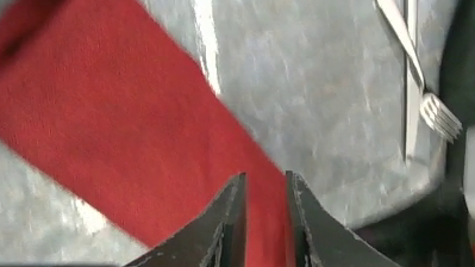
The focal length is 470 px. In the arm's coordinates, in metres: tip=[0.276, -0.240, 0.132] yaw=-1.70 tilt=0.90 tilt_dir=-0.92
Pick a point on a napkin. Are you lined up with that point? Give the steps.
Napkin: at (89, 92)
Where the gripper would land, going straight down: (129, 119)
Offset right in the image ≈ -0.017 m
Offset up in the image ≈ 0.016 m
Image right, in the arm's axes = (cos(yaw), sin(yaw)) = (cos(-1.70), sin(-1.70)) = (-0.129, -0.992)
Image up, in the arm's axes = (-sin(yaw), cos(yaw)) = (0.992, -0.129)
Move = offset right × image right + offset up × image up = -0.017 × (-0.129, -0.992) + 0.016 × (0.992, -0.129) = (0.018, 0.015) m
Goal = tip + move = (0.276, -0.240) + (0.018, 0.015) = (0.294, -0.225) m
Distance to move = √(0.018² + 0.015²) = 0.023 m
Lined up (within 0.02 m)? 0.023 ≥ 0.02, so no
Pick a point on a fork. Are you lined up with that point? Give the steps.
Fork: at (438, 117)
Where the gripper would land, going straight down: (129, 119)
Offset right in the image ≈ 0.334 m
Offset up in the image ≈ -0.069 m
Image right, in the arm's axes = (cos(yaw), sin(yaw)) = (cos(-1.70), sin(-1.70)) = (-0.129, -0.992)
Image up, in the arm's axes = (-sin(yaw), cos(yaw)) = (0.992, -0.129)
Move = offset right × image right + offset up × image up = 0.334 × (-0.129, -0.992) + (-0.069) × (0.992, -0.129) = (-0.112, -0.322) m
Goal = tip + move = (0.276, -0.240) + (-0.112, -0.322) = (0.164, -0.562) m
Distance to move = √((-0.112)² + (-0.322)²) = 0.341 m
Lined up (within 0.02 m)? 0.341 ≥ 0.02, so no
